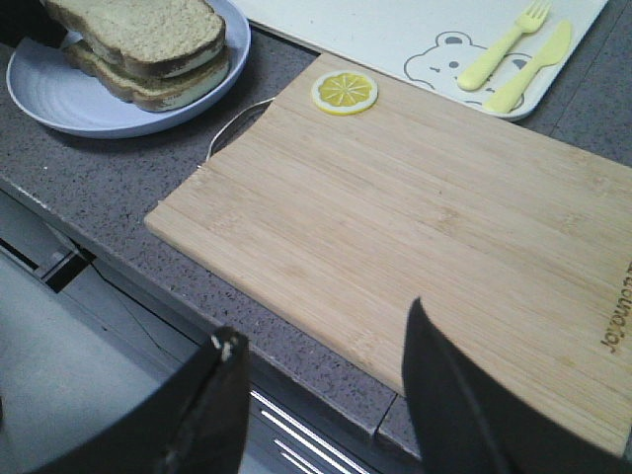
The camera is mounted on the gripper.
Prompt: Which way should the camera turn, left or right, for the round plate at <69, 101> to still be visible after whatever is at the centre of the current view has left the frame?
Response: left

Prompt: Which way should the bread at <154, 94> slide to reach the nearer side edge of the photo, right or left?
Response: left

